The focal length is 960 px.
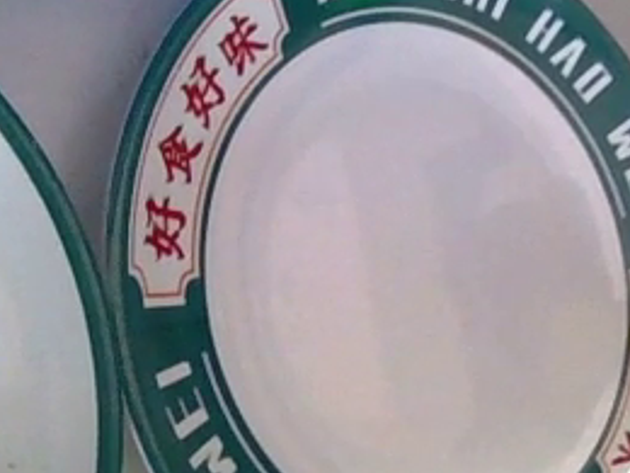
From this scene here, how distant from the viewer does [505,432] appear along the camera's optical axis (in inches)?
9.95

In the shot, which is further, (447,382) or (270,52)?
(447,382)

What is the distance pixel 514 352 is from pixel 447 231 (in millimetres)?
39

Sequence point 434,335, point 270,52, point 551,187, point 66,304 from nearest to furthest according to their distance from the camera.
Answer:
1. point 66,304
2. point 270,52
3. point 434,335
4. point 551,187

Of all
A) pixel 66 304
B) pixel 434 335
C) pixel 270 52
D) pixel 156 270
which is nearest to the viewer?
pixel 66 304

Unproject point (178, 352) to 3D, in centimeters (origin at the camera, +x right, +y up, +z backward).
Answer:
(-2.7, -2.3, -19.8)

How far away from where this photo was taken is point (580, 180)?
0.916 feet

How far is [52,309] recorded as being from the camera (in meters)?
0.174

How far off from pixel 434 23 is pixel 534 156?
5.2 cm

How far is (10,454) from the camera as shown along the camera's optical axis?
0.564 feet

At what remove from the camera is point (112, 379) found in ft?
0.575

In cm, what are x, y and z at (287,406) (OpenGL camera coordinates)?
(-0.6, -3.8, -21.7)

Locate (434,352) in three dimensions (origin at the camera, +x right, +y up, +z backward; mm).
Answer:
(31, -29, -243)

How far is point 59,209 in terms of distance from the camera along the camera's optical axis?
6.83 inches

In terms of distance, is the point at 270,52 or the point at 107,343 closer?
the point at 107,343

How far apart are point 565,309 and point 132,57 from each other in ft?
0.468

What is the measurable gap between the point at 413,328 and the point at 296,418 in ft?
0.131

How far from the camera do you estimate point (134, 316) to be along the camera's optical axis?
0.189 meters

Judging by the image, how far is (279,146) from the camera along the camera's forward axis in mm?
224

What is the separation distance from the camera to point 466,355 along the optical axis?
248 millimetres

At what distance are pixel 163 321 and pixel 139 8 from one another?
0.068 m

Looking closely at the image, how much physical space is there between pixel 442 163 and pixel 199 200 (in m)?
0.074

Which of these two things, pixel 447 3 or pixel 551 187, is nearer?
pixel 447 3
